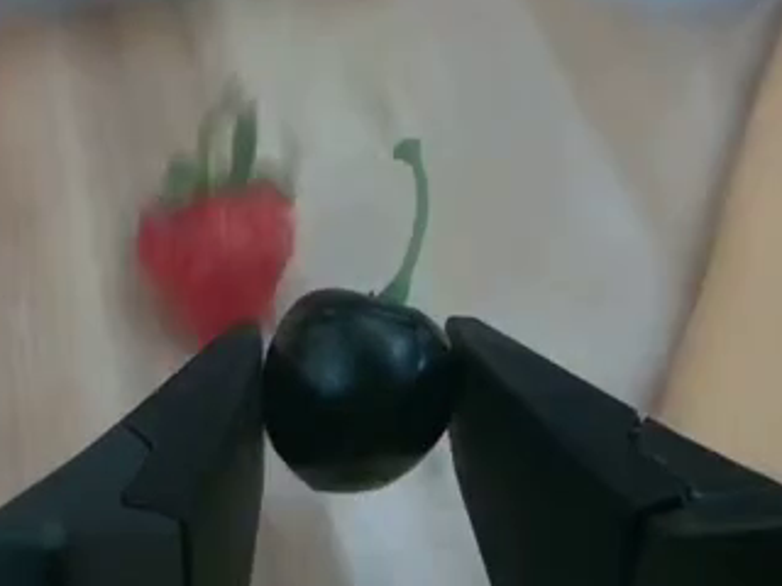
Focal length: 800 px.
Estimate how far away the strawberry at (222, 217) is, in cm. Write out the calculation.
Actual span ≈ 3.2 cm
Opposite edges: (138, 254), (286, 191)
Apparent span = √((286 - 138)² + (254 - 191)²) = 161 px
Distance = focal length × actual span / apparent span = 800 × 3.2 / 161 = 15.9 cm
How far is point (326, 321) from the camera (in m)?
0.100
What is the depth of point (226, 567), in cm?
7.3
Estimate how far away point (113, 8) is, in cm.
21.2
